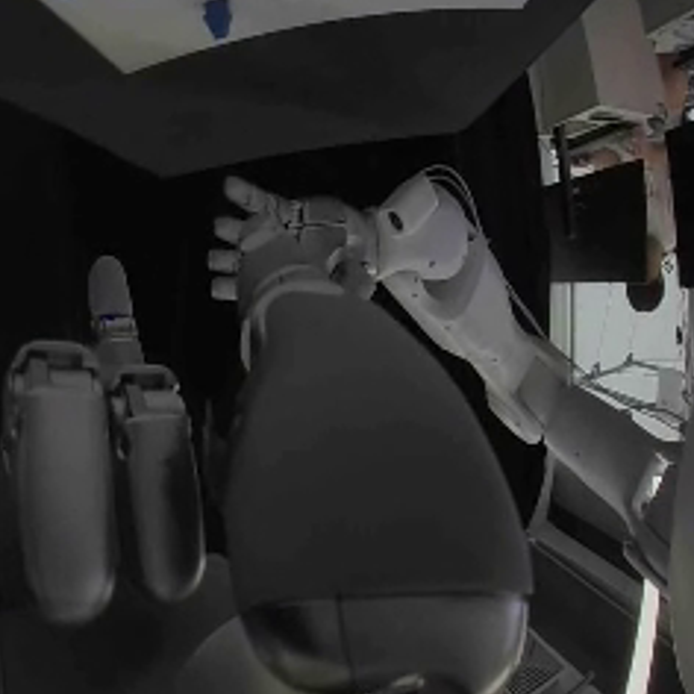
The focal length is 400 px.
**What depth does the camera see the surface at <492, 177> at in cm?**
Roughly 157.6 cm.

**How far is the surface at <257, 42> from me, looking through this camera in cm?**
Roughly 32.5 cm.

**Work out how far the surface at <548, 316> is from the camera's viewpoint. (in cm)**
Roughly 156.1 cm.

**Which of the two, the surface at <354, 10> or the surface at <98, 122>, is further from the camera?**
The surface at <98, 122>.

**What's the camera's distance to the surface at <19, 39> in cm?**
Roughly 19.1 cm.

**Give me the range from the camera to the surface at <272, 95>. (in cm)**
Roughly 45.0 cm.

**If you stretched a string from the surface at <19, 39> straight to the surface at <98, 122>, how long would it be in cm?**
Roughly 20.1 cm.

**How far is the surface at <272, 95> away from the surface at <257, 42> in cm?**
Roughly 12.8 cm.

